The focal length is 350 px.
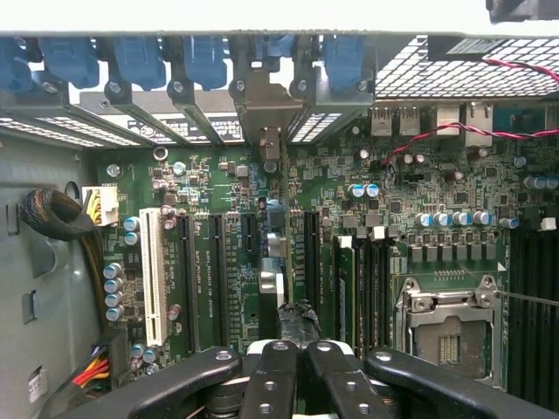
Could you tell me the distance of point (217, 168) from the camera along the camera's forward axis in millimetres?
223

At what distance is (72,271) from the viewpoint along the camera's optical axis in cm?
20.2

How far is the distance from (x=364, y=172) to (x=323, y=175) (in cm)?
2.7

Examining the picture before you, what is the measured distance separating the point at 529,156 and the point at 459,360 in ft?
0.490

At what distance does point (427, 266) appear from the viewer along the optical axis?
234mm

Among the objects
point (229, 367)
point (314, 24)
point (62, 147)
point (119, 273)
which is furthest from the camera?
point (119, 273)

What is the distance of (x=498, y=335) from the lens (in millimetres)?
239

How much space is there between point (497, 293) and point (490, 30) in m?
0.214

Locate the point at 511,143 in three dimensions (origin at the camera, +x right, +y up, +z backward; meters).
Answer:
(0.159, 0.048, -0.232)

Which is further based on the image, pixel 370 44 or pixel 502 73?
pixel 502 73

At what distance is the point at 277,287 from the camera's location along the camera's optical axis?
0.527ft

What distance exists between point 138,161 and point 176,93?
0.120 meters

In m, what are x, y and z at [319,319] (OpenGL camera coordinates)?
(0.027, -0.072, -0.231)

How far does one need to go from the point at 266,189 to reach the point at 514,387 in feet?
0.737

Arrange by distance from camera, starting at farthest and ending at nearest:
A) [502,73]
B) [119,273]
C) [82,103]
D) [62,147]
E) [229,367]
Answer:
1. [119,273]
2. [62,147]
3. [502,73]
4. [82,103]
5. [229,367]

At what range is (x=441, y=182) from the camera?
231mm

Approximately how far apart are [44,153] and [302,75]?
5.69 inches

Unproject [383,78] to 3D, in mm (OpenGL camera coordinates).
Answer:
(47, 60, -152)

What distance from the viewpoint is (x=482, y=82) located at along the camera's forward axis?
16.3 centimetres

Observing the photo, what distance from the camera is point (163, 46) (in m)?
0.106

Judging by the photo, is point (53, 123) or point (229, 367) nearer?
point (229, 367)

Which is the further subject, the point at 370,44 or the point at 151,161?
the point at 151,161

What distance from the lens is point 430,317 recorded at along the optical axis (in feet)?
0.760
